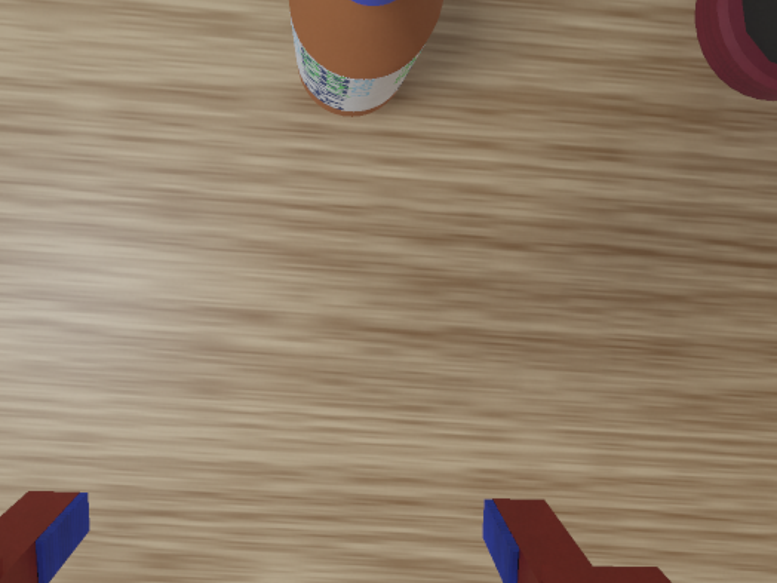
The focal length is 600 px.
Is the bottle seen at (361, 21) located on the left relative to the gripper in this image? Answer: no
Across and up/down, how far is the point at (722, 218) from where the TCP is pointing? I need it in centimetres. Answer: right by 21.6 cm, up by 7.6 cm
How much more forward travel do the fingers need to be level with the bottle seen at (361, 21)? I need it in centimetres. Answer: approx. 5.3 cm
Where's the point at (40, 355) relative to the claw, left or right? Answer: left
Depth reading at the point at (722, 218)? I need it in centimetres. Answer: approx. 31.5 cm
the depth at the point at (40, 355)? I need it in centimetres. Answer: approx. 31.6 cm
